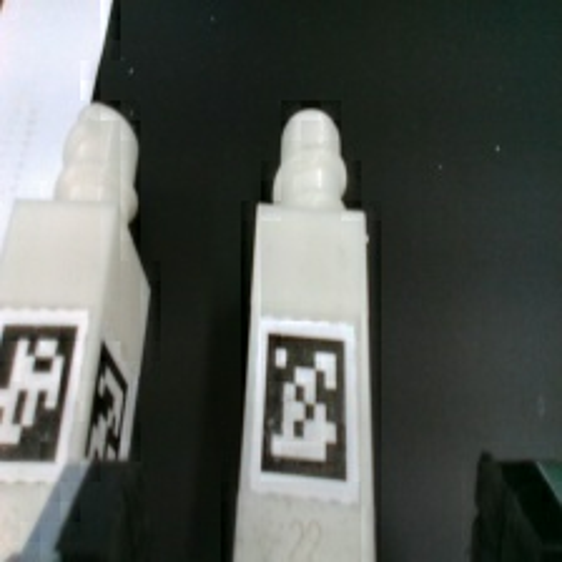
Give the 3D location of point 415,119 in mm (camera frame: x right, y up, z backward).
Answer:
(53, 36, -161)

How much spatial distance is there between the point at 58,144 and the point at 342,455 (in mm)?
131

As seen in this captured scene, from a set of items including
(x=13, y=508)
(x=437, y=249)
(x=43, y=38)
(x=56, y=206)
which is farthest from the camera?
(x=43, y=38)

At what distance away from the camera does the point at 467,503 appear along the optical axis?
119 mm

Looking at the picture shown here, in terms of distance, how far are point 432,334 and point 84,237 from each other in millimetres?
109

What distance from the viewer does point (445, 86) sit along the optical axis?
0.546ft

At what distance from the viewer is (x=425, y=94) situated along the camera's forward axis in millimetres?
165

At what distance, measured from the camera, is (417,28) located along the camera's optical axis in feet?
0.576

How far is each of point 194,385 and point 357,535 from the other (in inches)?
2.46

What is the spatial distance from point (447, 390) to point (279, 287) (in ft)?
0.207

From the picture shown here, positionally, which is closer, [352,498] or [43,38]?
[352,498]

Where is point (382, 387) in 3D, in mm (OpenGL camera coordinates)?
(32, -20, -129)

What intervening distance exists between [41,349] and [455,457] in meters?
0.118

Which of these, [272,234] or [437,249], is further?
[437,249]

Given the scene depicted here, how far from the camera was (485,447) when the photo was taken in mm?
124

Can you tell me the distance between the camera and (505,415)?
0.127m

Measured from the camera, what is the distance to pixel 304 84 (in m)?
0.166

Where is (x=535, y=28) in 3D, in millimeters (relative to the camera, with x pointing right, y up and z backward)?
(111, 62, -176)

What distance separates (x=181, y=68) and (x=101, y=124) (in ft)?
0.159

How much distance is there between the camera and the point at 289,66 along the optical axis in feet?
0.553

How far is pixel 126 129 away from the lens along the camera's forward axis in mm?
131

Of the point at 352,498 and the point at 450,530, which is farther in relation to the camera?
the point at 450,530

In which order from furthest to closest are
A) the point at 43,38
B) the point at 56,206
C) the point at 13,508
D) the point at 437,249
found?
the point at 43,38 → the point at 437,249 → the point at 56,206 → the point at 13,508
